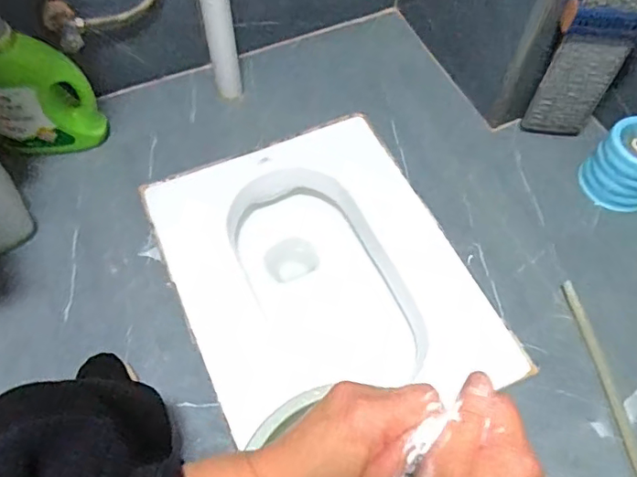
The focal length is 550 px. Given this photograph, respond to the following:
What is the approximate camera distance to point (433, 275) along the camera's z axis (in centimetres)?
89.4

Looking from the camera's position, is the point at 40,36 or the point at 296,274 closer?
the point at 40,36

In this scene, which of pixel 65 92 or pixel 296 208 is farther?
pixel 296 208

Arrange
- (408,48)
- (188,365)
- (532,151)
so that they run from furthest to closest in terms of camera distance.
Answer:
(408,48) → (532,151) → (188,365)

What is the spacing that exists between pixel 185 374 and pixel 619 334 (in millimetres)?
654

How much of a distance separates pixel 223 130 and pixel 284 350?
42.5 cm

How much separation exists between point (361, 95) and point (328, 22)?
193 millimetres

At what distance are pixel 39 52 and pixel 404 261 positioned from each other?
2.192ft

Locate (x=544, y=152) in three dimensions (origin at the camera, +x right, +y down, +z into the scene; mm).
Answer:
(409, -157, 997)

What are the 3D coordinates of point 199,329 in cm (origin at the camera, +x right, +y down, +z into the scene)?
(-18.1, 13.9, 83.7)

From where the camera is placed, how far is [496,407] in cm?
30.9

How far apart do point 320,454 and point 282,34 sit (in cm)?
97.8

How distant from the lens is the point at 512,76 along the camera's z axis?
924 mm

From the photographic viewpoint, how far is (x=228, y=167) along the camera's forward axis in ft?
3.232

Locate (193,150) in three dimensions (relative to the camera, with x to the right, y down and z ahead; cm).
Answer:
(-22.5, -15.9, 99.2)

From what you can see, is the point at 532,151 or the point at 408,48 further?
the point at 408,48

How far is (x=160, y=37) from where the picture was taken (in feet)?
3.344

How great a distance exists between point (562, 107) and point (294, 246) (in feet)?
1.819

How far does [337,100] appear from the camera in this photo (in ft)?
3.514

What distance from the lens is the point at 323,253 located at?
3.631ft

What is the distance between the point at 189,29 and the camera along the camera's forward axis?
1.039 metres

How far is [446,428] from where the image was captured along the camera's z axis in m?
0.304

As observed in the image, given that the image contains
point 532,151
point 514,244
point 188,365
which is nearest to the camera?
point 188,365
